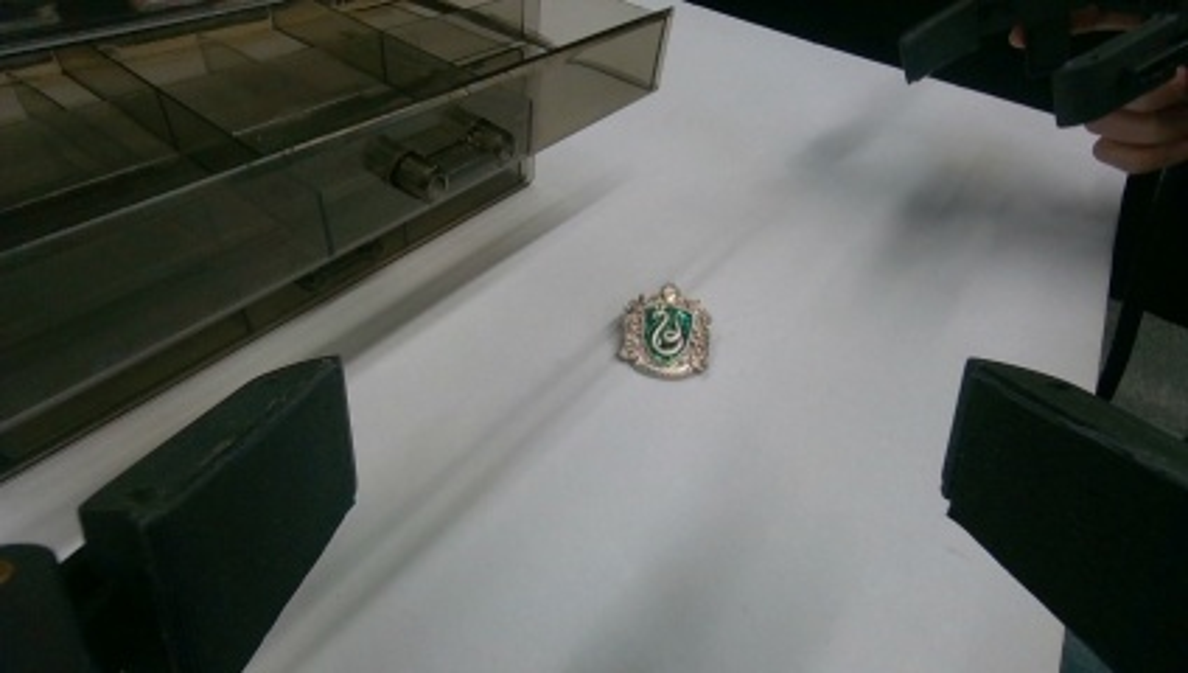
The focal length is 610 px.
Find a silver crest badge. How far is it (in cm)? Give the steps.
Position in the image: (665, 318)
Edges: (662, 377), (668, 285)
Size in pixels = sqrt((668 - 662)^2 + (377 - 285)^2) = 92 px
Physical size: about 3.7 cm
Depth = focal length * physical size / size in pixels = 610 * 3.7 / 92 = 24.5 cm
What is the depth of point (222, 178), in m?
0.114
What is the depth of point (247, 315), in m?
0.213
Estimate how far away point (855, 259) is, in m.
0.298
